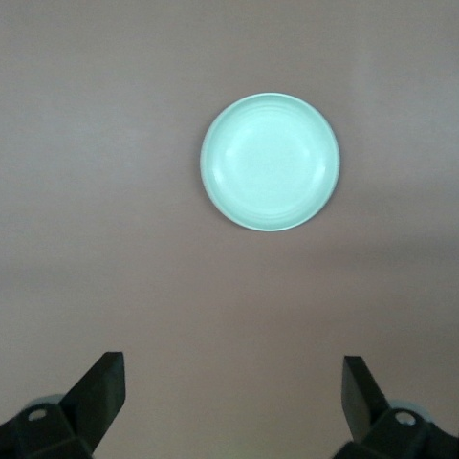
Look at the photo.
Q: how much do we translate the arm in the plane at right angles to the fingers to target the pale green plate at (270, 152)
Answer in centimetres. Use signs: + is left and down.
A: -2.9, -14.9
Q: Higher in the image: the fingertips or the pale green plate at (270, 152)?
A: the pale green plate at (270, 152)
